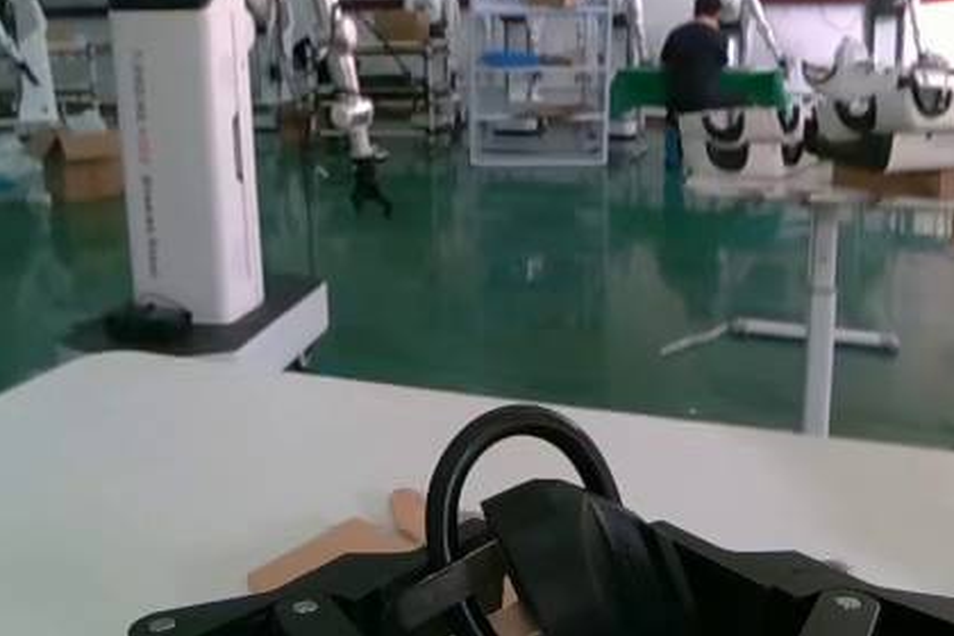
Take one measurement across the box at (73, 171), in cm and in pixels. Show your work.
Actual size: about 40.2 cm
Endpoints: (73, 132), (73, 201)
Apparent size = 201 - 132 = 69 px
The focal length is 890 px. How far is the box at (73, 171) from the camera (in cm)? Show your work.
Distance from the camera = focal length * actual size / apparent size = 890 * 40.2 / 69 = 518.5 cm
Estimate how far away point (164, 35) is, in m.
2.20
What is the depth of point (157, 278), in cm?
229.5
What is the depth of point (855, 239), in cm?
429.6
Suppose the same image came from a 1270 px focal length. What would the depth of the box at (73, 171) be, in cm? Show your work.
Distance from the camera = focal length * actual size / apparent size = 1270 * 40.2 / 69 = 739.9 cm
